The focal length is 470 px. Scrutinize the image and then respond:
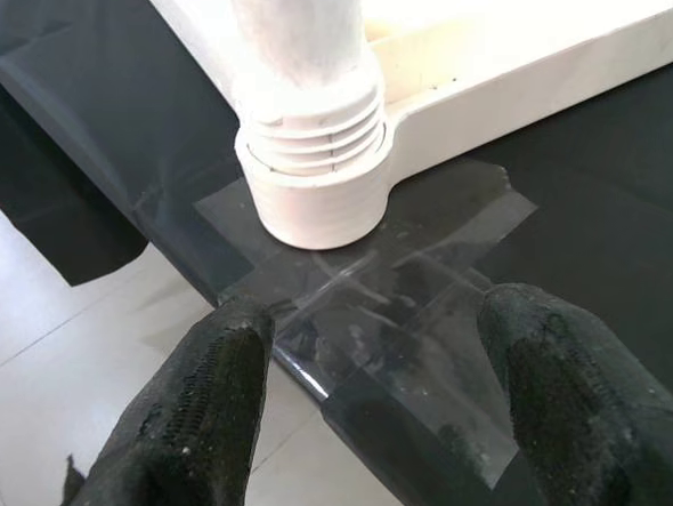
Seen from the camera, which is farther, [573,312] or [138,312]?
[138,312]

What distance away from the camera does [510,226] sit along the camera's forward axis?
199 mm

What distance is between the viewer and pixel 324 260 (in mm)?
198

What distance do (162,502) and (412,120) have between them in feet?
0.527

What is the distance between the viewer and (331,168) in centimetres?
16.0

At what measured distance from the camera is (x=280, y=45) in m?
0.132

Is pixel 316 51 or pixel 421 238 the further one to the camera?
pixel 421 238

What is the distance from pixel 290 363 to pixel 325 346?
0.58 inches

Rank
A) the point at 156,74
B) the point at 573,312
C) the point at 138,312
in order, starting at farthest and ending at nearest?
the point at 138,312 → the point at 156,74 → the point at 573,312

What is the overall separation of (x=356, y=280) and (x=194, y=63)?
173 mm

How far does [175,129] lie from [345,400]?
0.535ft

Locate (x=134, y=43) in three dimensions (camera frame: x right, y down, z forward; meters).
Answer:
(-0.124, -0.129, 0.286)

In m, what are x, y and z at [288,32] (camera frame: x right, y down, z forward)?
(-0.013, -0.061, 0.128)

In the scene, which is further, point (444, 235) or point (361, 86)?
point (444, 235)

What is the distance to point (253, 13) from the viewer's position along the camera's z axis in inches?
4.98

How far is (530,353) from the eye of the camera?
0.244 feet

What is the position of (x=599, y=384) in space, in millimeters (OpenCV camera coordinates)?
(37, 18, 62)

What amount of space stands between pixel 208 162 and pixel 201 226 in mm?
38

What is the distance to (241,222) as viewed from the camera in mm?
207

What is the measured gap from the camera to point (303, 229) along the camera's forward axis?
18.5cm

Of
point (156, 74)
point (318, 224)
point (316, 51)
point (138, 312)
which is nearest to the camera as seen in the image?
point (316, 51)

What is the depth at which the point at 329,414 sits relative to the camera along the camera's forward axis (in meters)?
0.159
